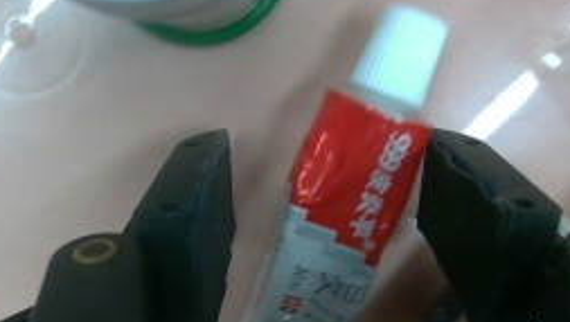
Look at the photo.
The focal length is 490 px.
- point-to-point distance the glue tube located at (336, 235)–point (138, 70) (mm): 55
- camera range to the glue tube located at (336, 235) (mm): 83
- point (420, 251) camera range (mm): 111
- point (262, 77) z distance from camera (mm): 106
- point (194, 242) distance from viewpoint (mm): 66
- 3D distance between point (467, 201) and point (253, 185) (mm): 50
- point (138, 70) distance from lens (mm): 105
